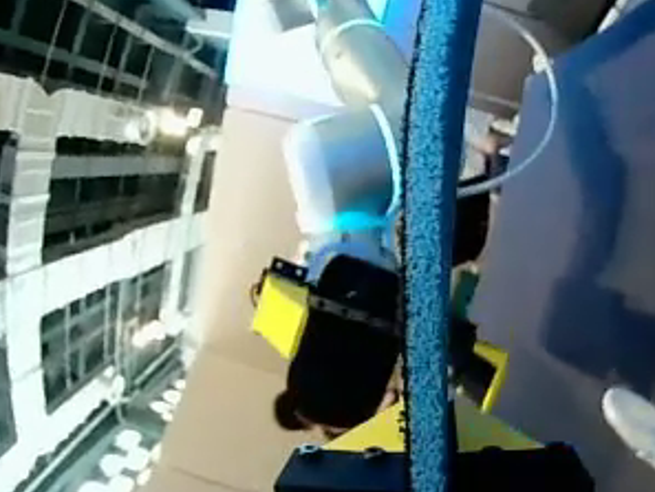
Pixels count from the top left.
Is the spot at (561, 246) more in the foreground than the spot at (49, 250)?
Answer: Yes.
Estimate the depth separation of the spot at (203, 184) relative to the spot at (239, 18).
Answer: Around 5.28 m.
Need depth of the spot at (208, 93) from the camera.
Answer: Around 6.97 m.
I need the actual distance from the spot at (148, 120) to the spot at (561, 246), not the on-screen one.
Answer: Around 6.44 m.
Find the real distance, not the image one, between the spot at (203, 184) and the spot at (49, 250).
Answer: Around 2.86 m.
How far away does the spot at (148, 120) sit from the point where this was shot?
Answer: Around 6.09 m.
Give me the range from the camera to the spot at (188, 51).
Answer: Around 6.39 m.
If I drew a straight line from the spot at (208, 93) to the spot at (239, 18), how long would it be?
Answer: Around 5.55 m.
